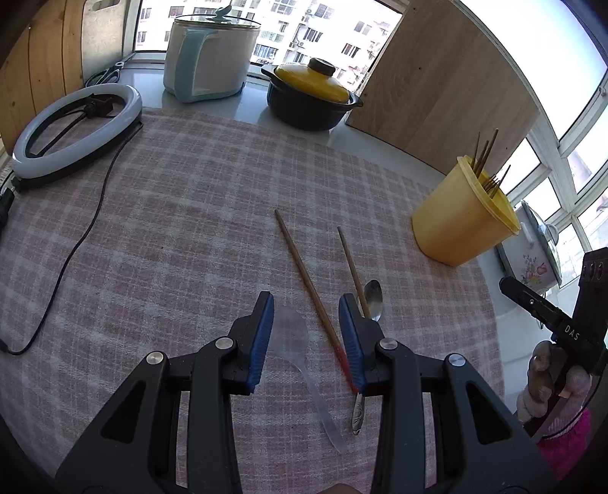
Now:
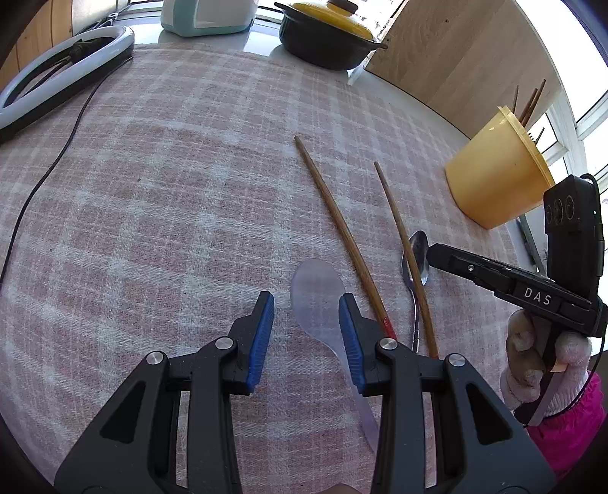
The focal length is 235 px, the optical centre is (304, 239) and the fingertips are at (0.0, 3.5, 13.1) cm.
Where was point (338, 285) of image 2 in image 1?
[302, 323]
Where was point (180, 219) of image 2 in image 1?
[194, 278]
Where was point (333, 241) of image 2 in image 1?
[300, 292]
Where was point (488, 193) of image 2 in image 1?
[446, 238]
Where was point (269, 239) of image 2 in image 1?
[255, 292]
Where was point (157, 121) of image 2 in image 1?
[170, 197]
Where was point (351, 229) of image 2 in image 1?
[315, 282]
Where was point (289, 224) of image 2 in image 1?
[268, 280]
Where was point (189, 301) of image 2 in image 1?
[202, 332]
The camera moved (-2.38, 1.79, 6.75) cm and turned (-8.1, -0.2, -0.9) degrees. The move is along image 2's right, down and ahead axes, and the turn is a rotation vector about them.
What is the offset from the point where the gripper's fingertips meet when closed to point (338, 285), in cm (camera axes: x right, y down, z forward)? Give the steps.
Same point in image 1: (302, 323)
Lens distortion: small
Corrected for the turn = (302, 323) rotated by (8.1, 0.2, 0.9) degrees = (302, 287)
Shift in x = 302 − 338 = -36 px
Pixels from centre = 302 − 304 = -2 px
Depth = (focal length × move right − pixels from centre × move ahead) ÷ shift = (235 × (-2.38) − (-2) × 6.75) ÷ (-36) = (-559.3 − (-13.5)) ÷ (-36) = -545.8 ÷ (-36) = 15.2 cm
Right of the camera = (x − centre x) × depth ÷ focal length = (338 − 304) × 15.2 ÷ 235 = 2.2 cm
Down from the camera = (y − centre y) × depth ÷ focal length = (285 − 239) × 15.2 ÷ 235 = 3.0 cm
From the fingertips = (right, down, depth) − fingertips = (2.2, 3.0, 15.2) − (0.0, 3.5, 13.1) = (2.2, -0.5, 2.1) cm
Would the fingertips close on that exact spot? no
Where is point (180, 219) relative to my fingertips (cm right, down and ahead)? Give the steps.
Same point in image 1: (194, 278)
Lens distortion: too large to triangulate
Depth by eye ≈ 12.8 cm
Right of the camera ≈ -7.5 cm
Down from the camera ≈ -1.2 cm
From the fingertips = (right, down, depth) − fingertips = (-7.5, -1.2, 12.8) − (0.0, 3.5, 13.1) = (-7.5, -4.7, -0.3) cm
Would the fingertips close on that exact spot? no
